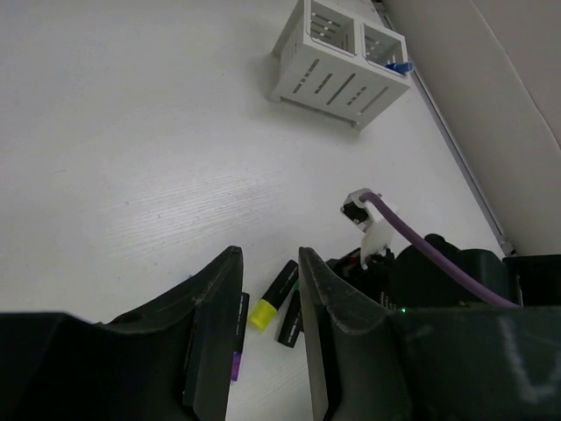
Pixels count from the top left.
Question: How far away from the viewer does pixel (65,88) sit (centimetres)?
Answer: Roughly 44 centimetres.

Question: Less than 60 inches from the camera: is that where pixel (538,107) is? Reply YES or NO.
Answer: YES

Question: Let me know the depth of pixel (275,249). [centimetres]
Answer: Pixel (275,249) sits about 49 centimetres away.

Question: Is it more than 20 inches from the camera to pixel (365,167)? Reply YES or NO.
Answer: YES

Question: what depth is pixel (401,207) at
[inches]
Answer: I'd say 24 inches.

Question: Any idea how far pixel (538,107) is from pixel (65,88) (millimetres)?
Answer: approx 790 millimetres

